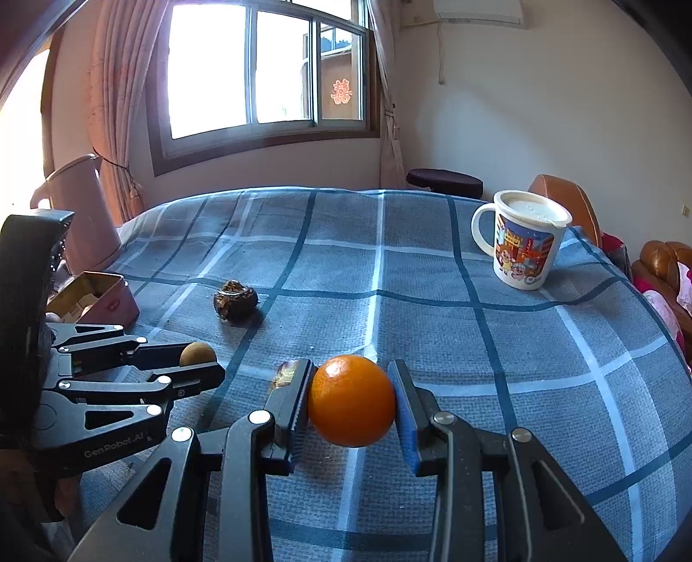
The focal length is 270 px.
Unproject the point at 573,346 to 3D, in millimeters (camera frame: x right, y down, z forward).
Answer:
(211, 45, 180)

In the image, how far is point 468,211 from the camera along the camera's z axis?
341 mm

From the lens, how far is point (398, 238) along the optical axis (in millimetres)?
342

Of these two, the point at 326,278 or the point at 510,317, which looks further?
the point at 326,278

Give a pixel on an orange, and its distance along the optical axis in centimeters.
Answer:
(351, 400), 8.9 centimeters

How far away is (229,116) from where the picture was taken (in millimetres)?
1109

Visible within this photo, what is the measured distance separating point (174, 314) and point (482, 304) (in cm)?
31.5

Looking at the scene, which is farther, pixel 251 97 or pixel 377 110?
pixel 377 110

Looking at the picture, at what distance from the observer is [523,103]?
4.381 feet

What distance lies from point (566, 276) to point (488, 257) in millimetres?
113

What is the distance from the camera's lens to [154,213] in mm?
412

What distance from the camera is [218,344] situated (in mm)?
206

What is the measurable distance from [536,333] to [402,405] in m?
0.200

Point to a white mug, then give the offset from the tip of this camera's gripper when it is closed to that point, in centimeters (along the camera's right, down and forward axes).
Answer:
(521, 240), offset (18.1, -9.7, 10.3)

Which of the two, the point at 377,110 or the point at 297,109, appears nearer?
the point at 297,109

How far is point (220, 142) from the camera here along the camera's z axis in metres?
1.108

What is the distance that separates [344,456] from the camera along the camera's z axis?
0.129 meters

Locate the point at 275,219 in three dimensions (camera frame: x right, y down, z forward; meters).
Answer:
(-0.107, -0.115, 0.368)

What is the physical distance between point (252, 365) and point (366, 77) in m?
2.388
